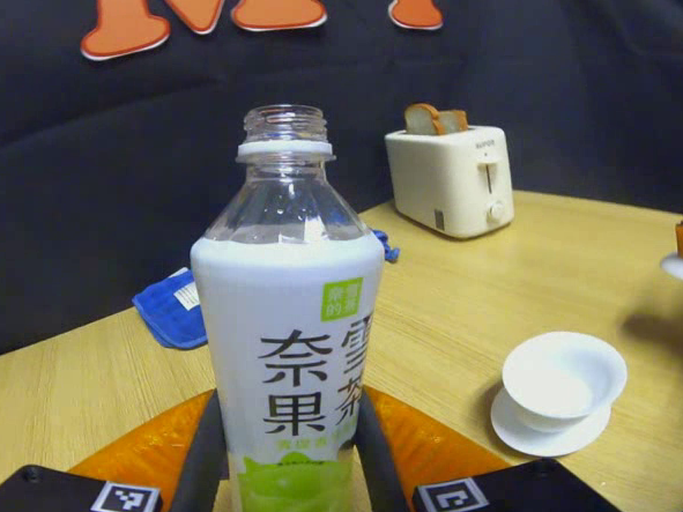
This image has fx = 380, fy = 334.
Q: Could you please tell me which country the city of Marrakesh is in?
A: Morocco
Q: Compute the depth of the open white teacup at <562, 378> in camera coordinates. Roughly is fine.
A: Estimated at 18 cm.
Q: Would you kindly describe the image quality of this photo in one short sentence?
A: The scene is fairly well lit, but the image looks a little soft and grainy.
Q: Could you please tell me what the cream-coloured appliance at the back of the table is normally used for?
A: It is a toaster, which is normally used for browning slices of bread.
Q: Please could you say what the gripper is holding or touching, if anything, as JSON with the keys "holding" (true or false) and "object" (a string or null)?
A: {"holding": true, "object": "plastic bottle with a white and green label"}
